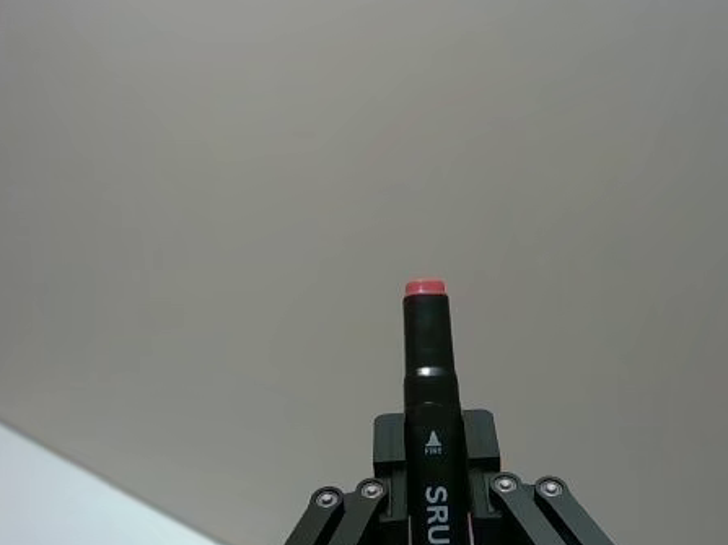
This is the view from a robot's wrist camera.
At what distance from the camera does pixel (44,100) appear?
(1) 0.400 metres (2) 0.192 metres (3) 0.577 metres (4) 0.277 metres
3
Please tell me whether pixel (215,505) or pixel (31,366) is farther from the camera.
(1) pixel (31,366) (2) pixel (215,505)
1
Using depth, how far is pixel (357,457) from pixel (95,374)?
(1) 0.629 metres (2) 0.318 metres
2
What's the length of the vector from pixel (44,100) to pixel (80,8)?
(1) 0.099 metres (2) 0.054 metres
1
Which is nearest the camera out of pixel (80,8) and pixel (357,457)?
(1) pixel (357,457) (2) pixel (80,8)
1
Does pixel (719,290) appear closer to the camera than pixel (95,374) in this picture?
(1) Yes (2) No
1
